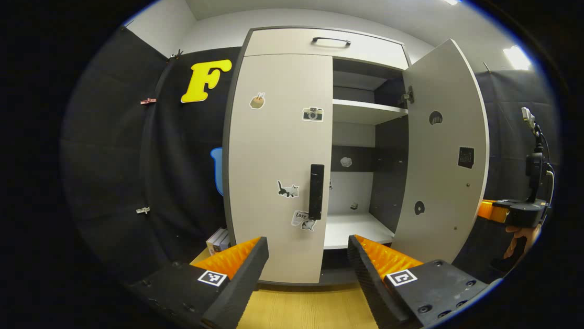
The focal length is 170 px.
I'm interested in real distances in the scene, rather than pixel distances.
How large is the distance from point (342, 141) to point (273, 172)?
1.286 ft

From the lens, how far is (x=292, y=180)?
0.394 metres

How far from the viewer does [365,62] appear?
364 millimetres

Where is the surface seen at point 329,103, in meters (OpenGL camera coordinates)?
(0.089, 0.169, -0.374)

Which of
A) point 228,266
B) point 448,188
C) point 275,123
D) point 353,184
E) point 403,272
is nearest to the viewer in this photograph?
point 403,272

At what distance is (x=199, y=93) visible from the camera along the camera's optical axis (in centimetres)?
73.5

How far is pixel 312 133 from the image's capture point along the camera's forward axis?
0.381m

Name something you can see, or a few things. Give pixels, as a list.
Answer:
- wooden floor [308,313]

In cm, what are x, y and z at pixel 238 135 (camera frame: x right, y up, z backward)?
(-13.3, 8.0, -38.9)

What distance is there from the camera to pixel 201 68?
28.25 inches

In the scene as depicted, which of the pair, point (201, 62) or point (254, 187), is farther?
point (201, 62)

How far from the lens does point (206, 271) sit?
7.4 cm

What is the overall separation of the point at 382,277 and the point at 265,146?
0.364 m

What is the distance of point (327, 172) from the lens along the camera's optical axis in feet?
1.275

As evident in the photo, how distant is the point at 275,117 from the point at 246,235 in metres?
0.362

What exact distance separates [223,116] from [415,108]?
2.657 feet

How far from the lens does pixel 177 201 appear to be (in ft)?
2.549

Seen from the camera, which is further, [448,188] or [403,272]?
[448,188]
